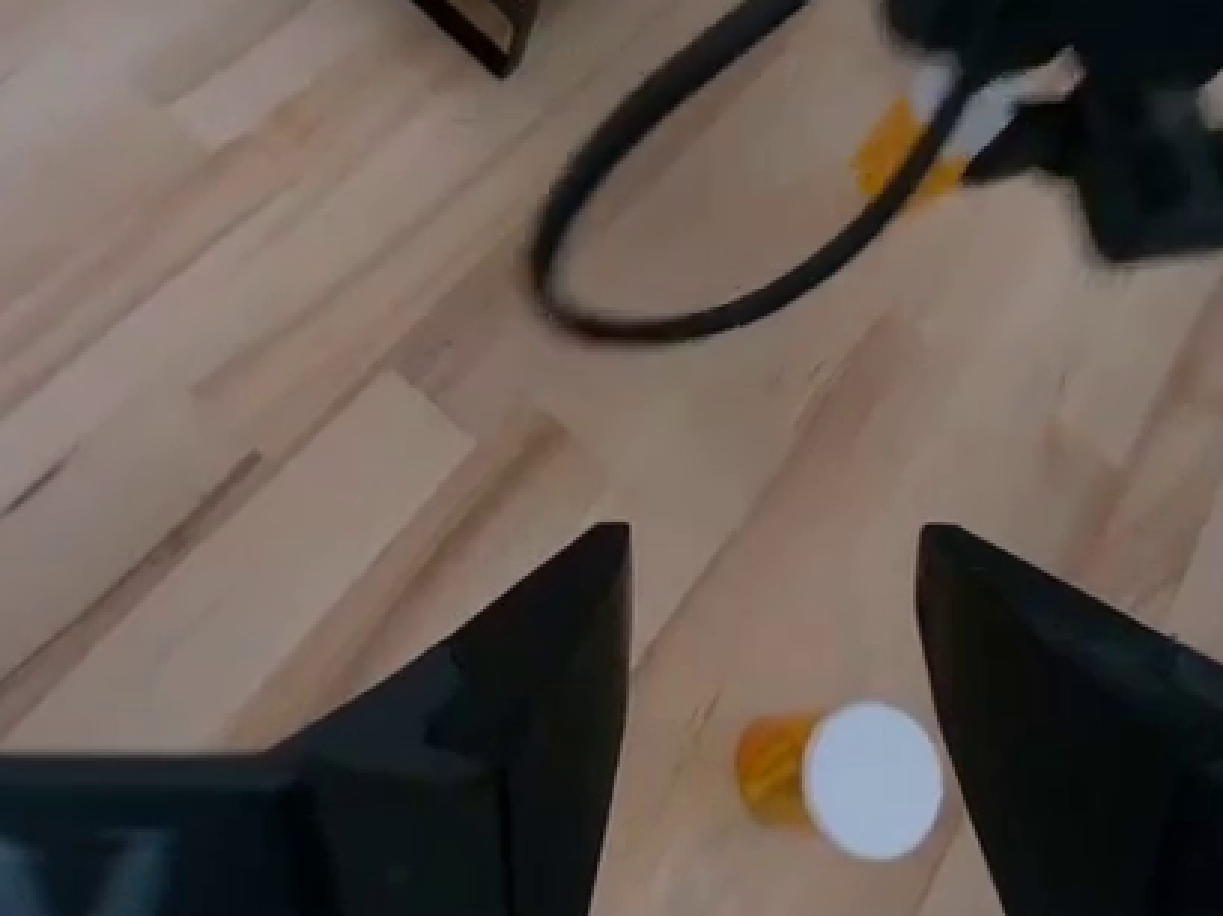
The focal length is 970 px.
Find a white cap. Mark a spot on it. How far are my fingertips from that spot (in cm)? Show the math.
Where the fingertips would meet: pixel (788, 576), depth ≈ 11.0 cm
White cap: pixel (875, 774), depth ≈ 29.2 cm
Forward = object depth − fingertip depth = 29.2 − 11.0 = 18.2 cm
Right of the fingertips ≈ 4.3 cm
Down from the fingertips ≈ 9.2 cm
Total distance = √(forward² + right² + down²) = √(18.2² + 4.3² + 9.2²) = 20.8 cm
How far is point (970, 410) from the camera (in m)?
0.427
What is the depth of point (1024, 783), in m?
0.080
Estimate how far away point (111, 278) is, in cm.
31.6
